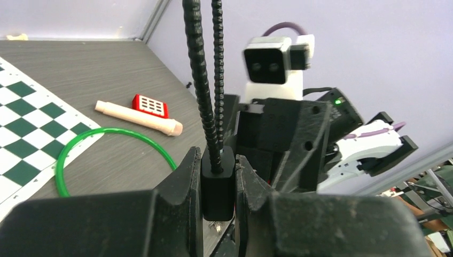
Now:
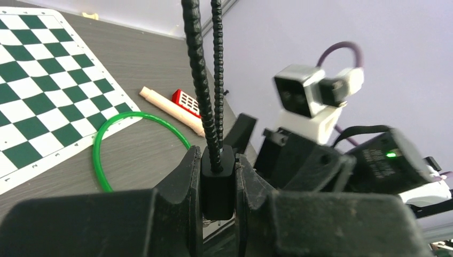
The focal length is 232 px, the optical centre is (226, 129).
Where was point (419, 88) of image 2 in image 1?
[368, 40]
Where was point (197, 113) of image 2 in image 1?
[161, 114]
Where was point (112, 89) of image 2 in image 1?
[63, 111]
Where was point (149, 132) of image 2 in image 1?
[115, 146]
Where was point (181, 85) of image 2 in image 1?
[139, 89]
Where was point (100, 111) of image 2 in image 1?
[54, 138]
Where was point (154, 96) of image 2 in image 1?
[112, 108]
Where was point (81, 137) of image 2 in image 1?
[40, 171]
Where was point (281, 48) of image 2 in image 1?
[232, 28]
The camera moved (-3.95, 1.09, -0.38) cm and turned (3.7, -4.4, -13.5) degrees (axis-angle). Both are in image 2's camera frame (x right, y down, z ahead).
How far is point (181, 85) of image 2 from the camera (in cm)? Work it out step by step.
Same point in image 1: (139, 89)
Lens distortion: small
Without the rotation = (139, 89) rotated by (-3.7, 4.4, 13.5) degrees = (169, 88)
Disparity in x = 169 - 181 = -12 px
Pixels from centre = 169 - 226 = -57 px
Depth = (focal length · move right - pixels from centre · move ahead) / disparity = (232 · (-3.95) - (-57) · (-0.38)) / (-12) = (-916.4 - 21.66) / (-12) = -938.06 / (-12) = 78.2 cm
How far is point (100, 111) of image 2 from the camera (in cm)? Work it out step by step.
Same point in image 1: (54, 138)
Lens distortion: small
Without the rotation = (54, 138) rotated by (-3.7, 4.4, 13.5) degrees = (81, 116)
Disparity in x = 81 - 100 = -19 px
Pixels from centre = 81 - 226 = -145 px
Depth = (focal length · move right - pixels from centre · move ahead) / disparity = (232 · (-3.95) - (-145) · (-0.38)) / (-19) = (-916.4 - 55.1) / (-19) = -971.5 / (-19) = 51.1 cm
